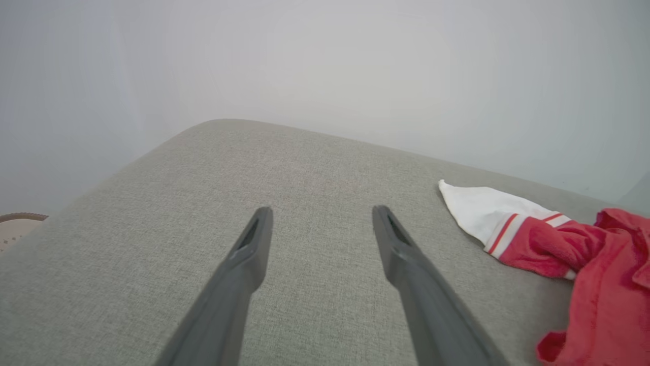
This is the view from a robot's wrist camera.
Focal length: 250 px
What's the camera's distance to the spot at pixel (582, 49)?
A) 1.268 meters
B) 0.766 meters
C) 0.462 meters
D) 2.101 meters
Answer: C
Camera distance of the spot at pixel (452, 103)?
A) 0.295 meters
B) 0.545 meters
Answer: B
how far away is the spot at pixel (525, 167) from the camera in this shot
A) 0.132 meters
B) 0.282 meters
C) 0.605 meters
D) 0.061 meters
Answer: C
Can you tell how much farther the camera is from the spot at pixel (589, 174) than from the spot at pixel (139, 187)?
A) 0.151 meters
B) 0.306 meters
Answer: B
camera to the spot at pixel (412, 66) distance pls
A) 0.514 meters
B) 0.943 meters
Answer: A
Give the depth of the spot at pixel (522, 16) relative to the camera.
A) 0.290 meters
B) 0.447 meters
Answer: B
